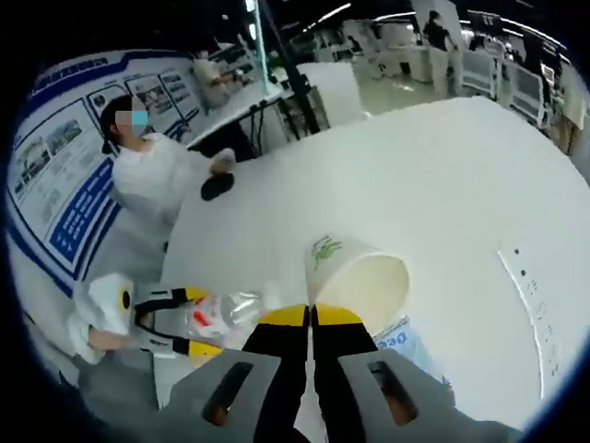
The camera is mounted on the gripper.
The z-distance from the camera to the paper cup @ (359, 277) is 0.107 m.
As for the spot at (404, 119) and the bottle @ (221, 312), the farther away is the spot at (404, 119).
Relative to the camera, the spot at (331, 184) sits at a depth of 0.340 m.
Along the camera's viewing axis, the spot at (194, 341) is 0.178 m out.
